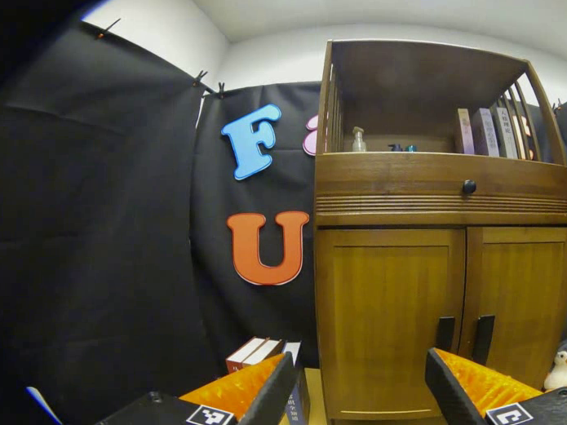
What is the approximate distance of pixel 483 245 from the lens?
342 millimetres

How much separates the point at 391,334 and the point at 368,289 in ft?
0.354

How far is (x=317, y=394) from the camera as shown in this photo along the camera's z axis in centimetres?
60.4

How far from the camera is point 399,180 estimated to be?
403mm

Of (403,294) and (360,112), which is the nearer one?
(403,294)

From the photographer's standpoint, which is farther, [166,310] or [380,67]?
[166,310]

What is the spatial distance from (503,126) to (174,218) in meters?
1.087

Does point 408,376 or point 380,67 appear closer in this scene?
point 408,376

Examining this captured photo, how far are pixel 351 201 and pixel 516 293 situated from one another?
1.204ft

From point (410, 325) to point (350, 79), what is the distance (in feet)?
2.423

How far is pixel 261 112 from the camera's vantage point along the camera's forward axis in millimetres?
1003

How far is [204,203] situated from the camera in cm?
98.9

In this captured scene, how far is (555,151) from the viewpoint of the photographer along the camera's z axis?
0.313m

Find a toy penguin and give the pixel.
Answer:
(564,363)

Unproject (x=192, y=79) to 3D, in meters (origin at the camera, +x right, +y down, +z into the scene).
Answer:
(-0.434, -0.627, 0.924)

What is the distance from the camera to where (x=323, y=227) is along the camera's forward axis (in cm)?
43.7

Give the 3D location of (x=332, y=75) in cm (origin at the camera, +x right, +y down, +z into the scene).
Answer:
(9.5, -41.1, 59.3)

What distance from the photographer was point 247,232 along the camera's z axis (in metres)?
0.953
